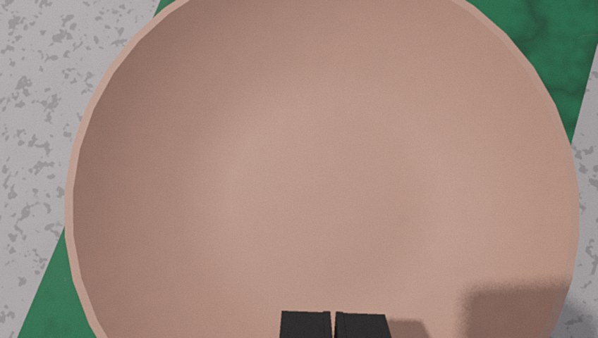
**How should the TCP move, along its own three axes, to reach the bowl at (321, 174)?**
left 0.000 m, up 0.019 m, forward 0.071 m

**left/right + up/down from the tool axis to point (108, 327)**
left 0.075 m, down 0.018 m

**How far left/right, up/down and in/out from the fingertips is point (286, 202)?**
left 0.016 m, up 0.008 m, forward 0.065 m

